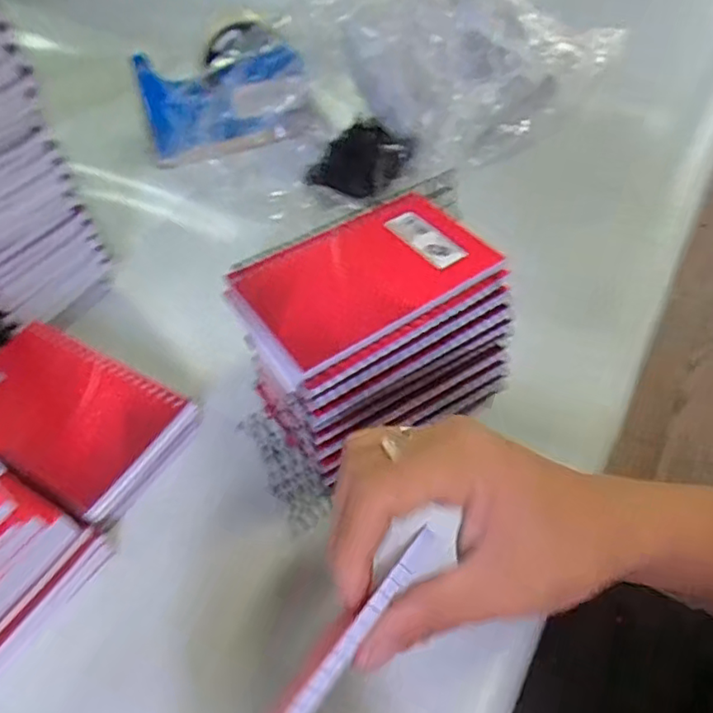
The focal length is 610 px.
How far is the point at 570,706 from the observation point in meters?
0.393

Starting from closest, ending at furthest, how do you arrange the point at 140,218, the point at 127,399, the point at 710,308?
the point at 127,399 → the point at 140,218 → the point at 710,308

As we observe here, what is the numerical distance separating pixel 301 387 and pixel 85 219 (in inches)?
9.06

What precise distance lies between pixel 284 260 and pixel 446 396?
12.3 centimetres

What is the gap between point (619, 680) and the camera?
39.1 cm

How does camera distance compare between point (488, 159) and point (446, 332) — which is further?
point (488, 159)

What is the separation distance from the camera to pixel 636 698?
0.384 m

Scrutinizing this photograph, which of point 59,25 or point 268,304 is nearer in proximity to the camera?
point 268,304

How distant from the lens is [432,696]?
286mm

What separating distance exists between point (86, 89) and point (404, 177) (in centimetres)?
50.2

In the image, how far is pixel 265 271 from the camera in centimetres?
32.9

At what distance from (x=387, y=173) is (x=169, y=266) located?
186 mm

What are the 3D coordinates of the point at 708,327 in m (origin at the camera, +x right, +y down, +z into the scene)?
(0.725, -0.060, 1.258)

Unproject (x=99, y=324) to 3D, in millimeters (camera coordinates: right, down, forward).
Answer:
(-194, -24, 460)

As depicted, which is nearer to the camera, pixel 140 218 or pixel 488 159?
pixel 140 218

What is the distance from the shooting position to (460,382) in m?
0.364

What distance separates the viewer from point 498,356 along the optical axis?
0.368m

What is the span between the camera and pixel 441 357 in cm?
33.9

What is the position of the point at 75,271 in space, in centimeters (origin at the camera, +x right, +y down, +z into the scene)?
(-20.0, -6.1, 43.4)

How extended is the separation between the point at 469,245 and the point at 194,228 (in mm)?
250

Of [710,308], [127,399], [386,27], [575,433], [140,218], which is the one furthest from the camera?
[710,308]

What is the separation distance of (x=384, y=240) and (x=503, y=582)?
0.199 meters

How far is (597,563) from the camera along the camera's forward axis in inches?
8.66
